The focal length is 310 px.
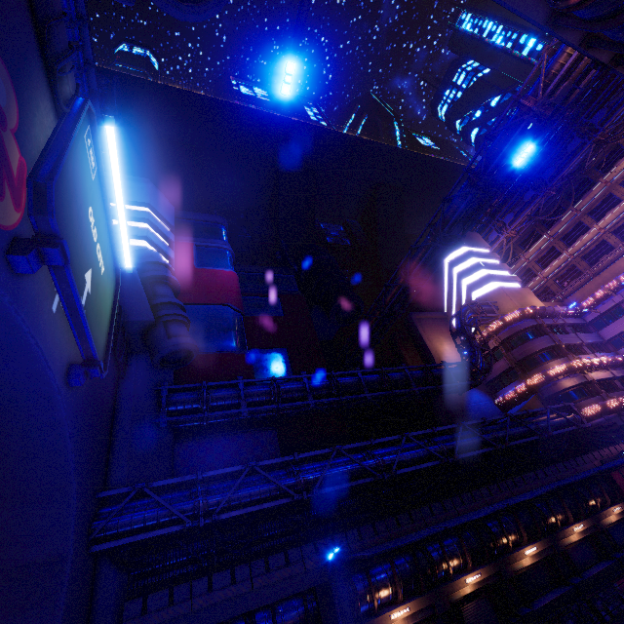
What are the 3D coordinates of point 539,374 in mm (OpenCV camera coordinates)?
(25425, 7023, 34844)

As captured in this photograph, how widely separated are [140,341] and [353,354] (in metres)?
25.3

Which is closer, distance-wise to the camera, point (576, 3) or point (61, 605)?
point (576, 3)

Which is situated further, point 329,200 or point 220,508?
point 329,200

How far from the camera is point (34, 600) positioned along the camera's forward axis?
31.2 feet

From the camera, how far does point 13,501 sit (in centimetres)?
1005

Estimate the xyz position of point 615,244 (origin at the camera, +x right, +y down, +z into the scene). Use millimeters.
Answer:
(43866, -9787, 45062)

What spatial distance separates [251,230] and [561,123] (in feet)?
181

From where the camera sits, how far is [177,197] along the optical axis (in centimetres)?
5784

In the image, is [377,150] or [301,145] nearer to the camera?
[301,145]

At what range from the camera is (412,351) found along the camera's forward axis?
4791cm

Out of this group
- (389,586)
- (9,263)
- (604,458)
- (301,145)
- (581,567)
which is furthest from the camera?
(301,145)

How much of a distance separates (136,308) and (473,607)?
2487 cm

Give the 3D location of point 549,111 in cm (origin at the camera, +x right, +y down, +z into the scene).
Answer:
(1534, -1294, 2016)

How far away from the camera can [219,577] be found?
1404 cm

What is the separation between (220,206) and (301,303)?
39.4 meters

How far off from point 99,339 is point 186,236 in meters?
26.0

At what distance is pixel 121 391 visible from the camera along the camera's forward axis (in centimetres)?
1852

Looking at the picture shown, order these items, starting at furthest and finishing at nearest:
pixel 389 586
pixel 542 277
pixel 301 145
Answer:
pixel 301 145 → pixel 542 277 → pixel 389 586

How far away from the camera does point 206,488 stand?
51.3ft

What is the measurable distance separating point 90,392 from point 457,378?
2989 cm

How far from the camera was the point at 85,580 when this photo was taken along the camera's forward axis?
1194cm

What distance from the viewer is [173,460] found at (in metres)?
19.3
